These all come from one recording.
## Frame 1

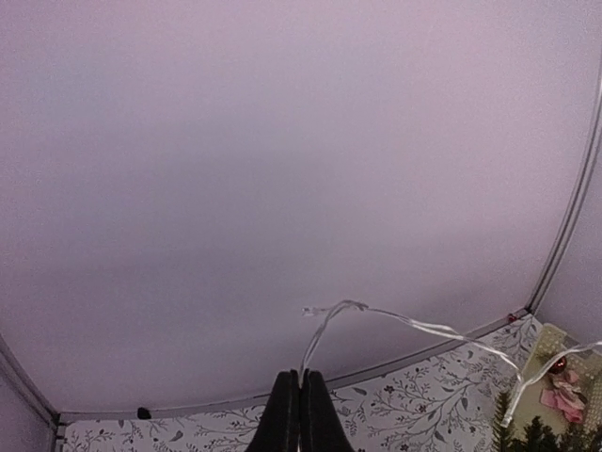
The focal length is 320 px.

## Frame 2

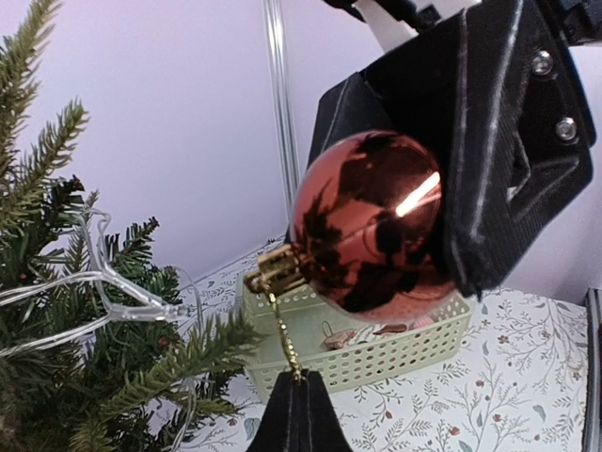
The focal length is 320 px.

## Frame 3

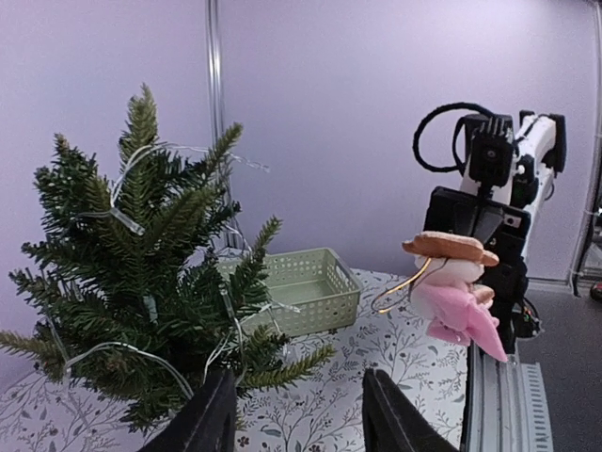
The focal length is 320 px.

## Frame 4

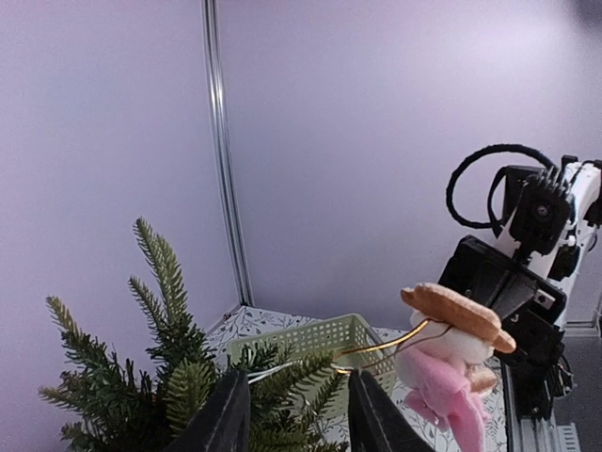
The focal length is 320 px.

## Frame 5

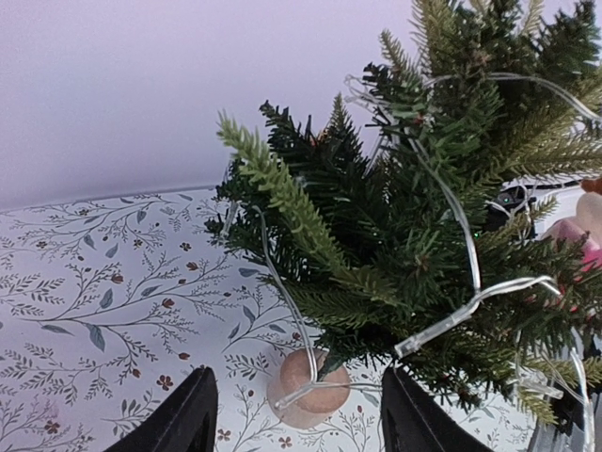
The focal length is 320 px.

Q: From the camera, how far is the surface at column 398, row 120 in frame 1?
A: 36.5 centimetres.
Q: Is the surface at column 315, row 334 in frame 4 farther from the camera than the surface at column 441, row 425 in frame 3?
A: Yes.
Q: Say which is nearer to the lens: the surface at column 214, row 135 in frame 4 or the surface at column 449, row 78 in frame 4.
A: The surface at column 449, row 78 in frame 4.
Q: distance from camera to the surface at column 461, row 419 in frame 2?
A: 28.6 centimetres.
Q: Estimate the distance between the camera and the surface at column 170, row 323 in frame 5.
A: 33.9 centimetres.
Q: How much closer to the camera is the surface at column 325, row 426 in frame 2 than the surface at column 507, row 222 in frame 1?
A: 46.8 centimetres.
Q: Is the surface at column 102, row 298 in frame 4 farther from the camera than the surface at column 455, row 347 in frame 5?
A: Yes.
